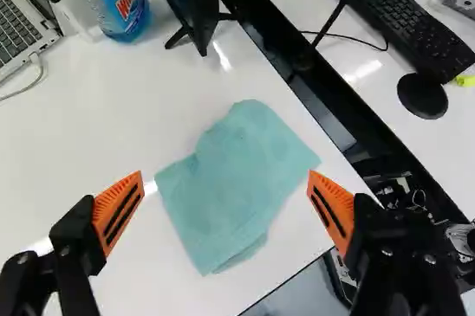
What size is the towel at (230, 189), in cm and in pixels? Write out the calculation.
Physical size: about 22.8 cm
Endpoints: (180, 236), (293, 133)
Apparent size = sqrt((293 - 180)^2 + (236 - 133)^2) = 153 px
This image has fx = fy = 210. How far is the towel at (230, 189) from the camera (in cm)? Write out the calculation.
Depth = focal length * physical size / apparent size = 210 * 22.8 / 153 = 31.3 cm
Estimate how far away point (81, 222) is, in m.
0.11
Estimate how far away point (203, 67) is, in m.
0.39
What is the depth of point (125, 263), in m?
0.28
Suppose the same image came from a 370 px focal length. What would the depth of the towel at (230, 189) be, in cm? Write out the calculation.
Depth = focal length * physical size / apparent size = 370 * 22.8 / 153 = 55.1 cm
